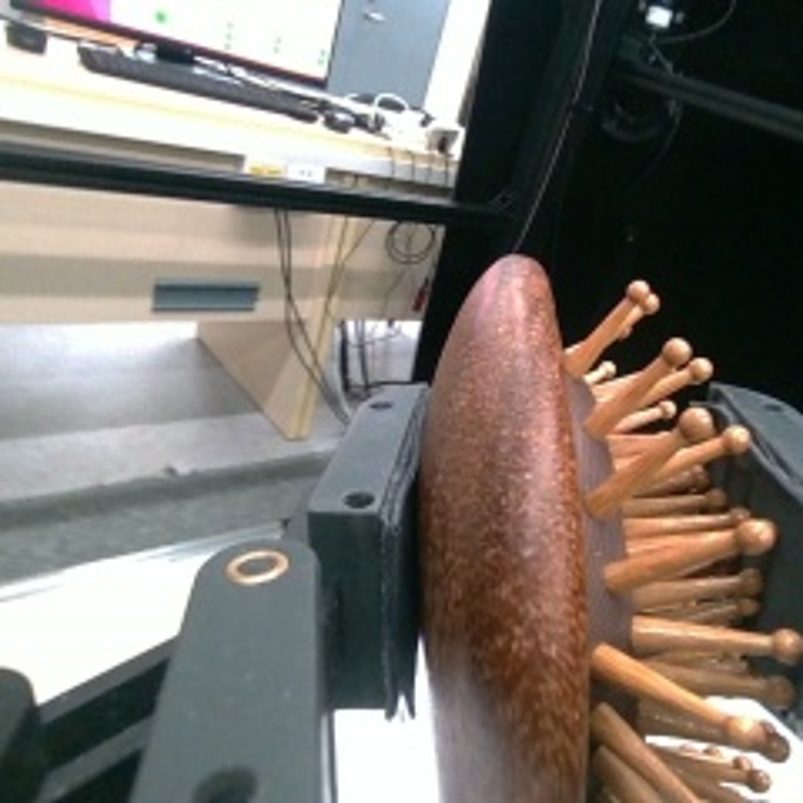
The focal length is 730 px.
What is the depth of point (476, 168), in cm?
136.6
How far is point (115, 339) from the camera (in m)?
1.89
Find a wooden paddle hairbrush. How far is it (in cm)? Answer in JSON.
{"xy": [537, 610], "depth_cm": 6.6}
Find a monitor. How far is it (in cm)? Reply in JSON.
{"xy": [272, 38], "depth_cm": 154.8}
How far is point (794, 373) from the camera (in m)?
1.27
